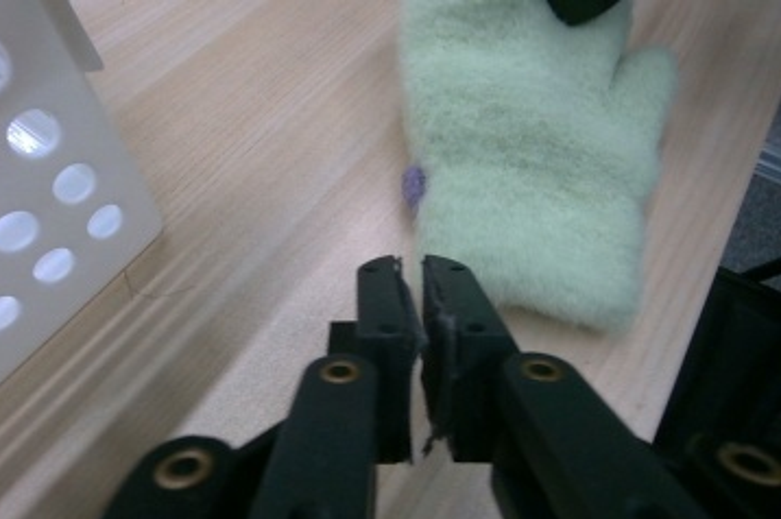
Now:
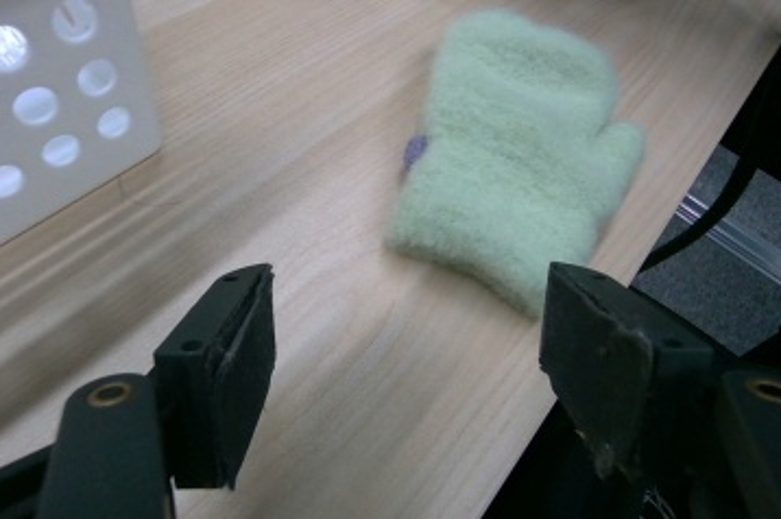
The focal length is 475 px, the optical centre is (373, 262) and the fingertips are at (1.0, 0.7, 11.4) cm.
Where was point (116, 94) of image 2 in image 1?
[100, 194]
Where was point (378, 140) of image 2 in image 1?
[394, 173]
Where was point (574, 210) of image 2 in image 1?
[613, 202]
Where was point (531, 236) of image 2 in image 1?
[575, 251]
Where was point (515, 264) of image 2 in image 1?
[570, 296]
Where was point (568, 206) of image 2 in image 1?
[604, 199]
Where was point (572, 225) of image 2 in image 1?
[615, 220]
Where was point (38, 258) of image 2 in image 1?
[52, 379]
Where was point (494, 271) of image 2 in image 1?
[548, 310]
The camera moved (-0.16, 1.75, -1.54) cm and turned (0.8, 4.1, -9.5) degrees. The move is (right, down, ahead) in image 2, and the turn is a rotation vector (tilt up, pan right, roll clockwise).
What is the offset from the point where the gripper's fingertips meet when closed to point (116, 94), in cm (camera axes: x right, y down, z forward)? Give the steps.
Same point in image 1: (100, 194)
Lens distortion: small
Without the rotation = (100, 194) rotated by (-0.8, -4.1, 9.5) degrees = (69, 149)
Parallax in y = 149 − 94 = 55 px
Pixels from centre = 149 − 262 = -113 px
Depth = (focal length × move down − pixels from centre × move ahead) / parallax = (475 × 1.75 − (-113) × (-1.54)) / 55 = (831.25 − 174.02) / 55 = 657.23 / 55 = 11.9 cm
Right of the camera = (x − centre x) × depth / focal length = (116 − 373) × 11.9 / 475 = -6.4 cm
Down from the camera = (y − centre y) × depth / focal length = (94 − 262) × 11.9 / 475 = -4.2 cm
Offset = (right, down, depth) − fingertips = (-6.4, -4.2, 11.9) − (1.0, 0.7, 11.4) = (-7.4, -4.9, 0.5) cm
Is that point where the fingertips would close? no
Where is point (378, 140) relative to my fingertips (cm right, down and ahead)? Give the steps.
Same point in image 1: (394, 173)
Lens distortion: small
Without the rotation = (394, 173) rotated by (-0.8, -4.1, 9.5) degrees = (374, 182)
Parallax in y = 182 − 140 = 42 px
Pixels from centre = 182 − 262 = -80 px
Depth = (focal length × move down − pixels from centre × move ahead) / parallax = (475 × 1.75 − (-80) × (-1.54)) / 42 = (831.25 − 123.2) / 42 = 708.05 / 42 = 16.9 cm
Right of the camera = (x − centre x) × depth / focal length = (378 − 373) × 16.9 / 475 = 0.2 cm
Down from the camera = (y − centre y) × depth / focal length = (140 − 262) × 16.9 / 475 = -4.3 cm
Offset = (right, down, depth) − fingertips = (0.2, -4.3, 16.9) − (1.0, 0.7, 11.4) = (-0.8, -5.0, 5.5) cm
Is that point where the fingertips would close? no
